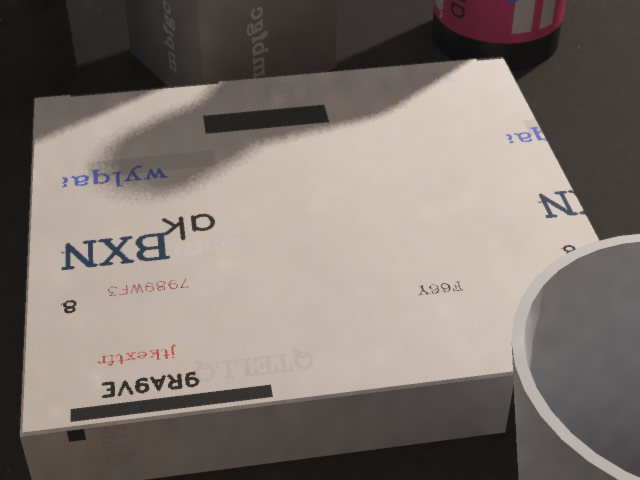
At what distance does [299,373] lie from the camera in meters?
0.341

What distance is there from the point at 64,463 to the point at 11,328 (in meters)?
0.077

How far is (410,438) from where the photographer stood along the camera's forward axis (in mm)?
355

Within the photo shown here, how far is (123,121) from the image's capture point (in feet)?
1.438

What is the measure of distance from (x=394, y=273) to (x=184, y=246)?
72mm

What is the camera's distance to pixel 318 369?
1.124 ft

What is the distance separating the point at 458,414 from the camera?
35.0 cm

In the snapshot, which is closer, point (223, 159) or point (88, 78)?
point (223, 159)

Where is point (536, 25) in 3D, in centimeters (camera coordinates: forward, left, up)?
(50.6, -9.8, 9.7)

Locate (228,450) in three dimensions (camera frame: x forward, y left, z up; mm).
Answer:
(344, 28, -64)

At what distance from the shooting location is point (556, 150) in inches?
18.65

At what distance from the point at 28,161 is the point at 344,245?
157 millimetres

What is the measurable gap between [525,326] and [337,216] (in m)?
0.132

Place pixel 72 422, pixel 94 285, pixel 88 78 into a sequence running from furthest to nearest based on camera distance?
pixel 88 78 > pixel 94 285 > pixel 72 422

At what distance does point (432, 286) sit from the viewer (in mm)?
370

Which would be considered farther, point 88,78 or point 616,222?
point 88,78

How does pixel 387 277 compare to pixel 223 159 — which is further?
pixel 223 159

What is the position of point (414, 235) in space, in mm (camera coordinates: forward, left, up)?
(389, -33, 2)

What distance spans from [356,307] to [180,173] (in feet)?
0.308

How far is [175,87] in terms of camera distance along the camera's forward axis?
45.6 centimetres

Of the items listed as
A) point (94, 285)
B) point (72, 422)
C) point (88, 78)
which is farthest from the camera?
point (88, 78)

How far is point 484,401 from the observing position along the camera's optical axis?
34.8 cm

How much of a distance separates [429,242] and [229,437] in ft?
0.325
